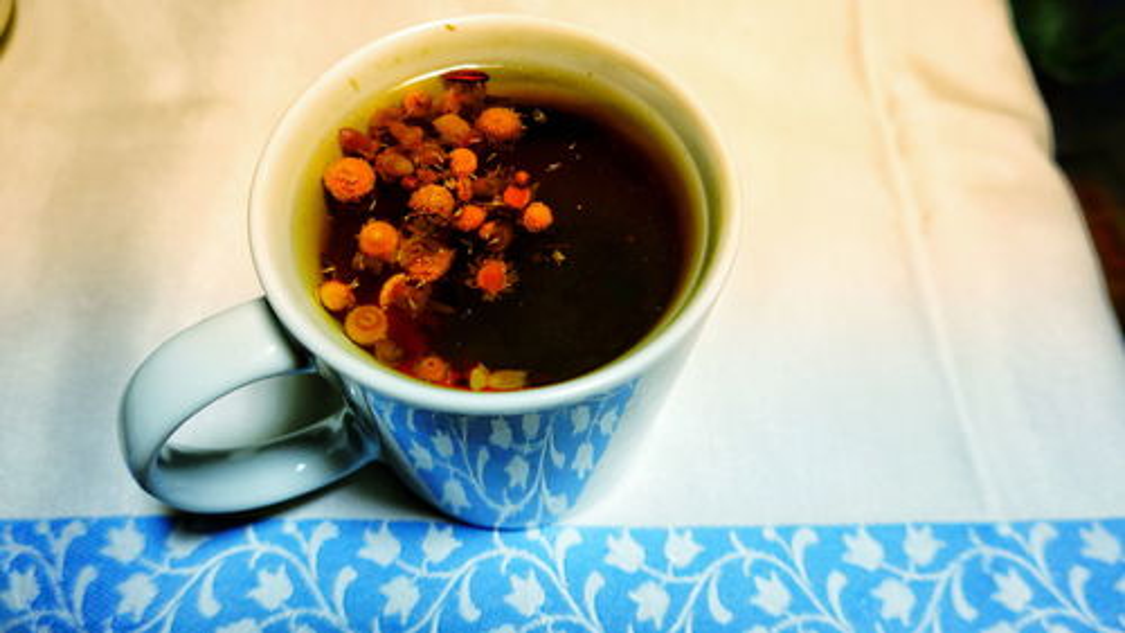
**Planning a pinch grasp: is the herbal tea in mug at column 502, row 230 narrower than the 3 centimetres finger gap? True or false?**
False.

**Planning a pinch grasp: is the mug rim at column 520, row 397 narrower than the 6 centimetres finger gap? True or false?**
False.

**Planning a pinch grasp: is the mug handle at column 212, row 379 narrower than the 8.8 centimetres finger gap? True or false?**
True.

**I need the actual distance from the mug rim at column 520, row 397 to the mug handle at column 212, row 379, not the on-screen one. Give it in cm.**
5.5

